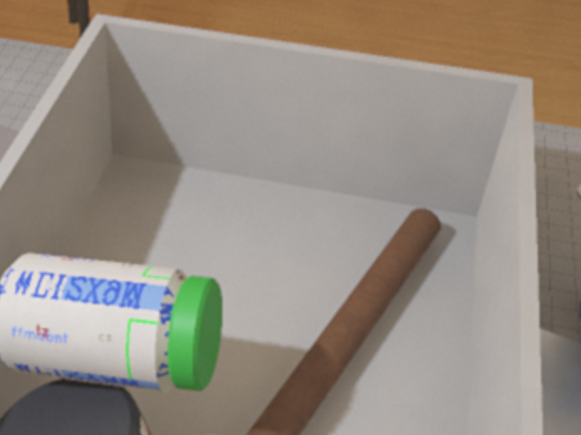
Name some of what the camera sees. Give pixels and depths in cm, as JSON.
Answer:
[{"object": "jar", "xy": [107, 323], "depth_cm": 43.7}]

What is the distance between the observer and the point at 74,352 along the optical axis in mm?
442

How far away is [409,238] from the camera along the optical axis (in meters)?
0.63

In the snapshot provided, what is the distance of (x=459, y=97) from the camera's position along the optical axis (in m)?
0.63

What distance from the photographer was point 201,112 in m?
0.67

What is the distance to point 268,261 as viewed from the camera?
2.094 ft

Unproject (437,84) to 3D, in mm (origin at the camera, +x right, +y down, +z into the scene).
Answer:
(98, -89, 624)

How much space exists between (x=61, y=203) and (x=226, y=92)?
14.4cm

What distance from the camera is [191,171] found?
70.4 centimetres

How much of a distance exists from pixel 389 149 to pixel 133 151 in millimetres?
197

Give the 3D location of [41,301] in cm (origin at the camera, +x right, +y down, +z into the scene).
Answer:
(-12.3, 4.2, 44.4)

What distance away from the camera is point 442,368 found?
1.908 ft

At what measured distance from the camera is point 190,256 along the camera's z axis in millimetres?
635
